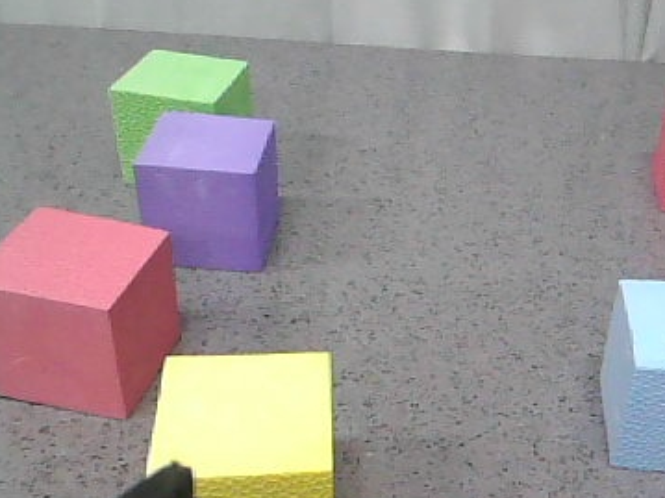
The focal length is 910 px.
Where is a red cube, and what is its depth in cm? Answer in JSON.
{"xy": [75, 313], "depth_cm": 36.0}
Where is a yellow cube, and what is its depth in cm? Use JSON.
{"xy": [239, 419], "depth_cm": 31.6}
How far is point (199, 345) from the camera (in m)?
0.437
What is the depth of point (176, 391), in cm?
32.5
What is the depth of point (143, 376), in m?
0.403
